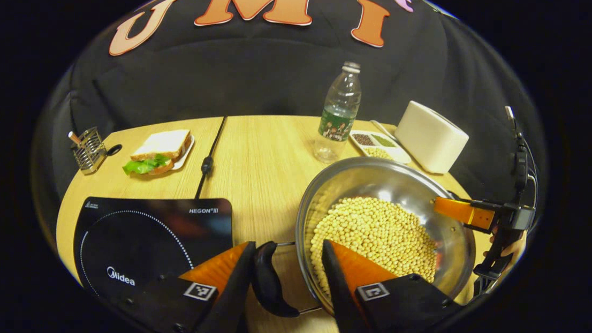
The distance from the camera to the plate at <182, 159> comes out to 10.6 in.
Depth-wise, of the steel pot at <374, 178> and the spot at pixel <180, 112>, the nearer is the steel pot at <374, 178>.
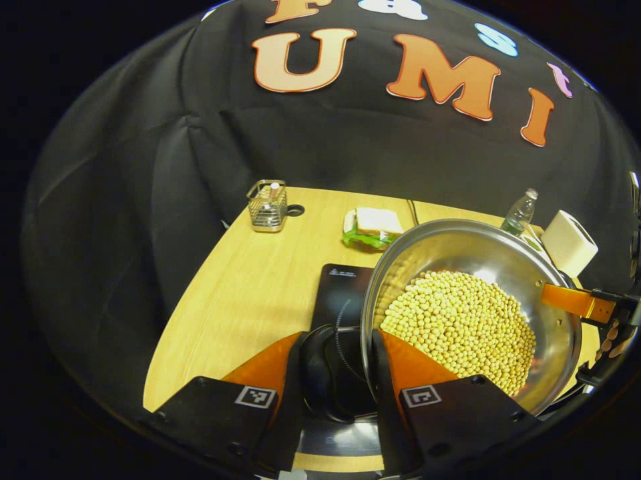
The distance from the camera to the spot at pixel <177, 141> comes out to 21.1 in.
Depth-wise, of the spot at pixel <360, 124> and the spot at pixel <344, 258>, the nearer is the spot at pixel <344, 258>.
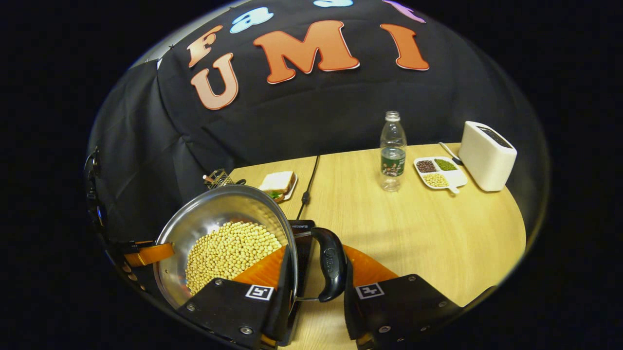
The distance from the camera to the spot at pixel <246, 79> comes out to 18.7 in.
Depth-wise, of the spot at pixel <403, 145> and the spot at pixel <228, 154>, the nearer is the spot at pixel <403, 145>.
